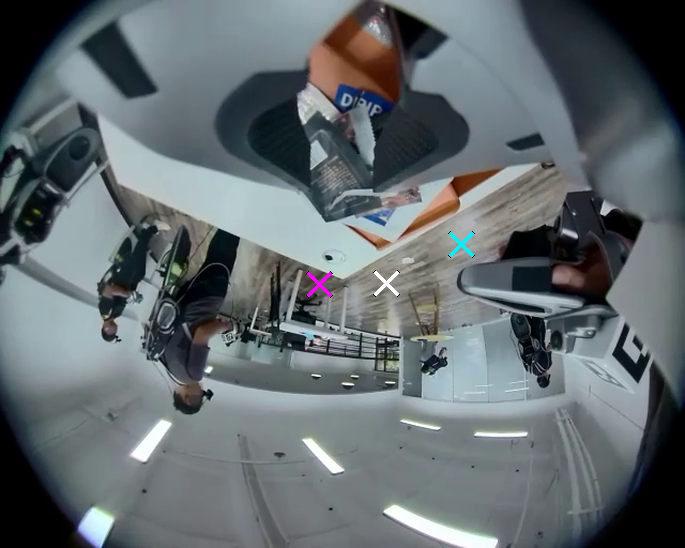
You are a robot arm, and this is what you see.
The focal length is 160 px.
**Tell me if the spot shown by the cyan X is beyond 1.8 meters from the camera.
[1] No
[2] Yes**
1

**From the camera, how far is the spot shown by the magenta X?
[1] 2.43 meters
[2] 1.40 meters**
1

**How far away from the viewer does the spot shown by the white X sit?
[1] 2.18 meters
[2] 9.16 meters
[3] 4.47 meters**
1

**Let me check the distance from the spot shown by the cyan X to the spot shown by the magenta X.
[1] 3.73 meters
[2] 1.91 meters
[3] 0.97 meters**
2

